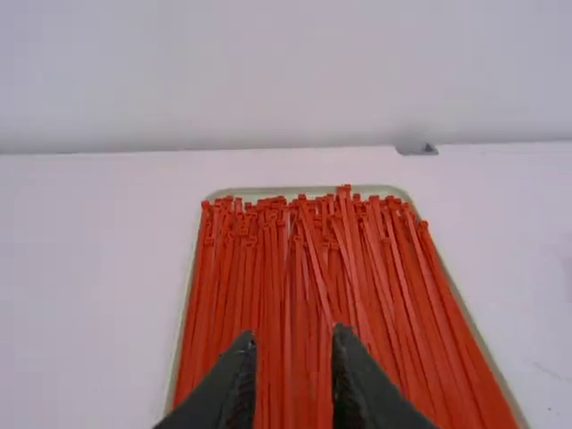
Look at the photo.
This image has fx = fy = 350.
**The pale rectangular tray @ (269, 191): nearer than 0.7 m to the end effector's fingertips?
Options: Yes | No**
Yes

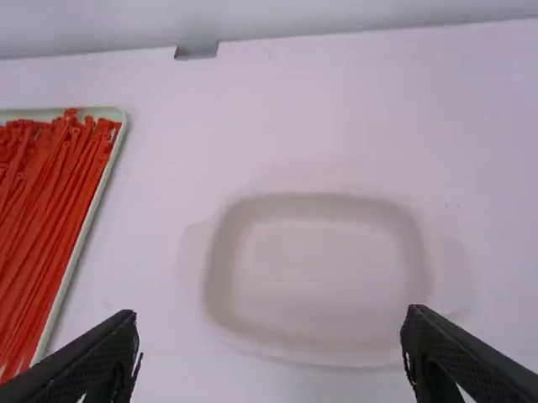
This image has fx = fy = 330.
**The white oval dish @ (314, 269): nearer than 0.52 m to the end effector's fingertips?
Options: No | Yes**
Yes

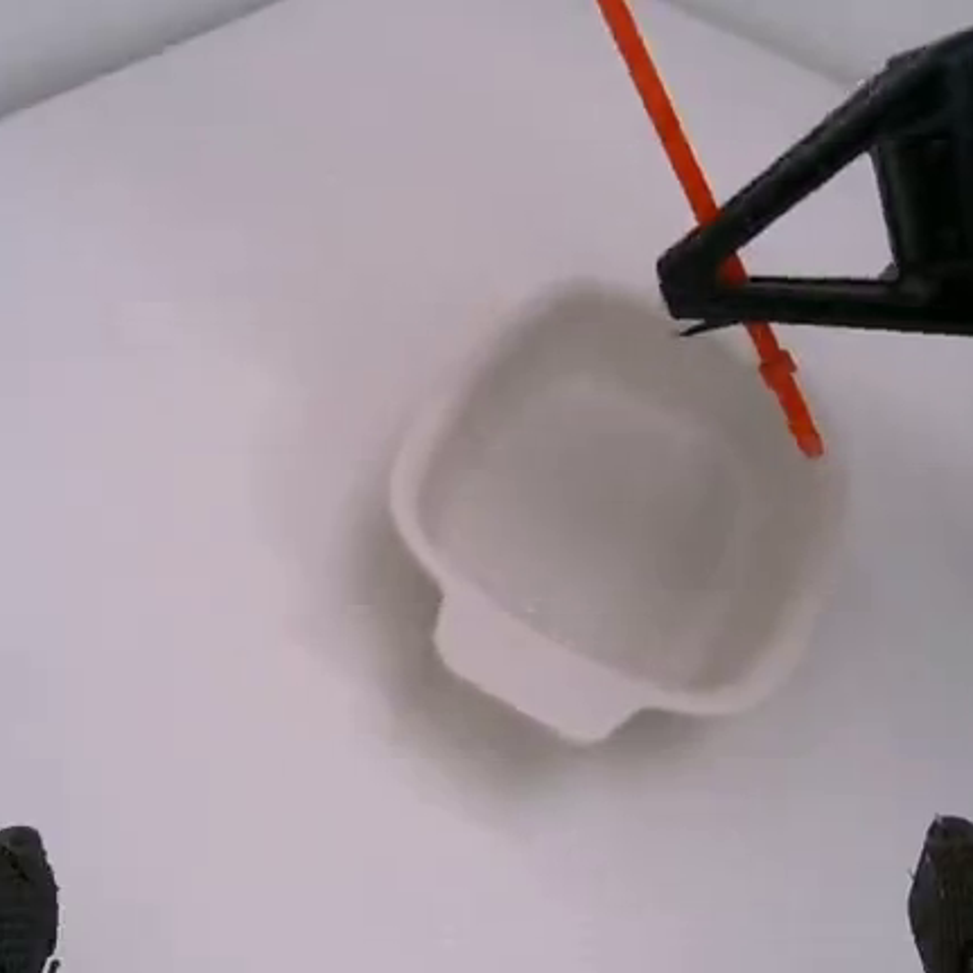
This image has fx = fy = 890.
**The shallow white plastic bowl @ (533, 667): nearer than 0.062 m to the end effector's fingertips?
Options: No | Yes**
No

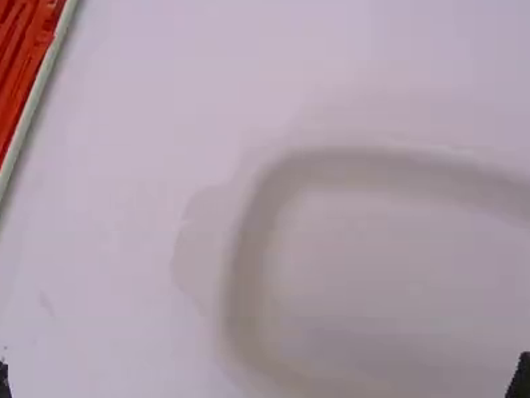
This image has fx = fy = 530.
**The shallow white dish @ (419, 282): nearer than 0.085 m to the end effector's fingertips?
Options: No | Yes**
No

